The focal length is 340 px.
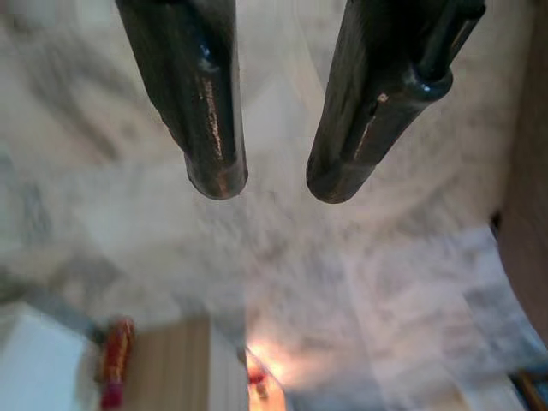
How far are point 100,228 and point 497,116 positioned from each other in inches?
46.19

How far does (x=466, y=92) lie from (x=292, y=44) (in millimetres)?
470

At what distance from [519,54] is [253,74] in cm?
65.3

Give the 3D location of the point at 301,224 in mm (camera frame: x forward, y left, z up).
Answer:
(1103, -84, -65)

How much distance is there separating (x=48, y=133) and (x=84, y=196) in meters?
0.19

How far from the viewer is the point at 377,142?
0.07 metres

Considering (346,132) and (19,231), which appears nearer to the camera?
(346,132)

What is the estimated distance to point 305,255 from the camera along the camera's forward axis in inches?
47.98

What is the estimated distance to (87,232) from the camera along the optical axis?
1.02m

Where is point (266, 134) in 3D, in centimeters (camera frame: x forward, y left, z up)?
(86.1, 2.4, 17.8)

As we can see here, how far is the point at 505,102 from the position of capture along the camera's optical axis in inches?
34.40

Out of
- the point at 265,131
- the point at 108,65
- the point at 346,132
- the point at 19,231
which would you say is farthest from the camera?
the point at 19,231

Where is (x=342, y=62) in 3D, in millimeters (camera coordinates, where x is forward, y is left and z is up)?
(74, -15, 31)

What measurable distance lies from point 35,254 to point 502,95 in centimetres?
143.5

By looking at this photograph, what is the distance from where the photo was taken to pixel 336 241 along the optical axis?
1184 mm

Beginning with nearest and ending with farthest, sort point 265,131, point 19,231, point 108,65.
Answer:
1. point 108,65
2. point 265,131
3. point 19,231

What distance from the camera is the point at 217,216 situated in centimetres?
103.2

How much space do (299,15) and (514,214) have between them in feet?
2.63

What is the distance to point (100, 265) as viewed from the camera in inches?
44.74

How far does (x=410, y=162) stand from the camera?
963 millimetres

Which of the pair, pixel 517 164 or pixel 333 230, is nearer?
pixel 517 164

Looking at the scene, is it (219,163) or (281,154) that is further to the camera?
(281,154)

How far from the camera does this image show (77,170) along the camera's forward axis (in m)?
0.88
